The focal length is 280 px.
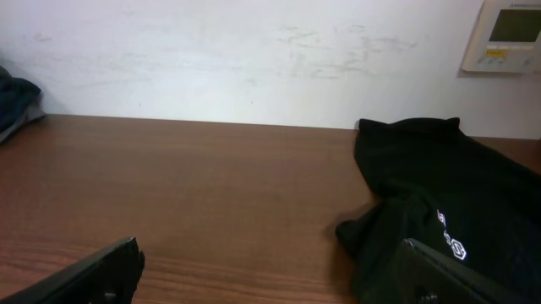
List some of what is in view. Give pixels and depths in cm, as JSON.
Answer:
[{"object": "black shirt", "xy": [457, 194], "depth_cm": 39.8}, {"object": "wall control panel", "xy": [510, 34], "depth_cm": 50.1}]

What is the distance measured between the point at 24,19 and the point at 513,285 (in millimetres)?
906

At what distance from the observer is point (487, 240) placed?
323mm

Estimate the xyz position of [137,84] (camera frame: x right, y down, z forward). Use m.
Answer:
(-0.294, -0.151, 0.614)

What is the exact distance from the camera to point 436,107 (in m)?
0.589

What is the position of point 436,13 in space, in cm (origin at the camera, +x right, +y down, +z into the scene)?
(31.3, -25.5, 50.5)

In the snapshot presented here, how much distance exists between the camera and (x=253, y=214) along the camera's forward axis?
1.199 feet

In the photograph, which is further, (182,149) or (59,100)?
(59,100)

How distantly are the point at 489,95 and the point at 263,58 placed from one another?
1.574 feet

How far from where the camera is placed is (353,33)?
0.532 meters

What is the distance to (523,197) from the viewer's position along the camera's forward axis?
0.394m

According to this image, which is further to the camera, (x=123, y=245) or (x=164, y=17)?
(x=164, y=17)

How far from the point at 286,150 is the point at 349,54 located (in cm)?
23.4

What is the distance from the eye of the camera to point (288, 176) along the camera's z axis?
17.53 inches

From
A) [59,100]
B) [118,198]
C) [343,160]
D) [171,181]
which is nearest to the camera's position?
[118,198]

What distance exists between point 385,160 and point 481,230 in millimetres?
173

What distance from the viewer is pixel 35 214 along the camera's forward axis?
35.8cm

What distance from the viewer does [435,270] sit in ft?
0.241
